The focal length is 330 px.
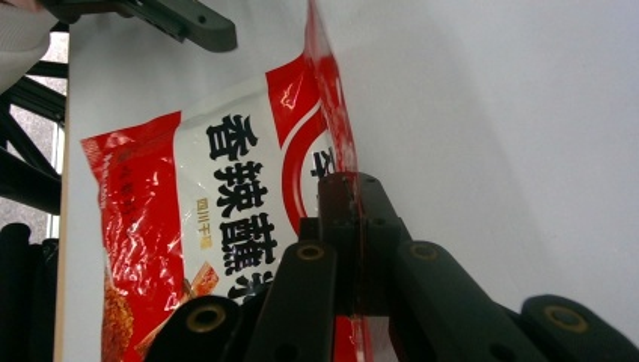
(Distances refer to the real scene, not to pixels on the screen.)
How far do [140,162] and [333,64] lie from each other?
12.0cm

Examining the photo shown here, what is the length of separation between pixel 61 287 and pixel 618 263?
28.0 cm

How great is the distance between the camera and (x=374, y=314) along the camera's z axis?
81mm

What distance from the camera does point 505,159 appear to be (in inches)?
5.60

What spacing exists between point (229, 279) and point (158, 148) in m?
0.085

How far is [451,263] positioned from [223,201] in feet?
0.406

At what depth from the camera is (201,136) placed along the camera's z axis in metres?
0.179

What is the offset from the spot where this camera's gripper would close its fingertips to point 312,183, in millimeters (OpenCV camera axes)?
(-12, -5, 45)

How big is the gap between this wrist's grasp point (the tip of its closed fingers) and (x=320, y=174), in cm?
4.7

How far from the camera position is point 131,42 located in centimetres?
23.4

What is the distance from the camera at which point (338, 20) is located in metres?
0.189

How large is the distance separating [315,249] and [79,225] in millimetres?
199

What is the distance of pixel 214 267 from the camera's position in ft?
0.509

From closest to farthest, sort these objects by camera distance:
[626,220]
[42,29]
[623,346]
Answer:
[623,346], [626,220], [42,29]

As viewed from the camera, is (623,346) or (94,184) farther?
(94,184)

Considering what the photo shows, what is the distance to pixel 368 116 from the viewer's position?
0.547ft

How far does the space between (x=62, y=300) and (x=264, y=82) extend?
0.579ft

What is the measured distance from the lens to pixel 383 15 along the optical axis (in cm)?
18.1

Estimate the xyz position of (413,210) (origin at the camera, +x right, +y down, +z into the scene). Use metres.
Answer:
(0.043, 0.013, 0.148)

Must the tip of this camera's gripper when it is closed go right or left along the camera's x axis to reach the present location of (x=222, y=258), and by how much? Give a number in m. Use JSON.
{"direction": "left", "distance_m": 0.055}

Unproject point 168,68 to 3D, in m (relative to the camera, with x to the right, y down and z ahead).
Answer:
(-0.101, -0.075, 0.218)

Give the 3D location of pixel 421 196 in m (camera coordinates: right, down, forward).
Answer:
(0.046, 0.007, 0.149)

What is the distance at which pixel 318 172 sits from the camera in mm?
158

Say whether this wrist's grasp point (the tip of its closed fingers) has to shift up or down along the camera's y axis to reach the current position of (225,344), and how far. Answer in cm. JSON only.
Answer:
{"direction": "down", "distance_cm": 1.9}

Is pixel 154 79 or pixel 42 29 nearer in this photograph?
pixel 154 79

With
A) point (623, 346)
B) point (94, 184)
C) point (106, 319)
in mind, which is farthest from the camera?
point (94, 184)
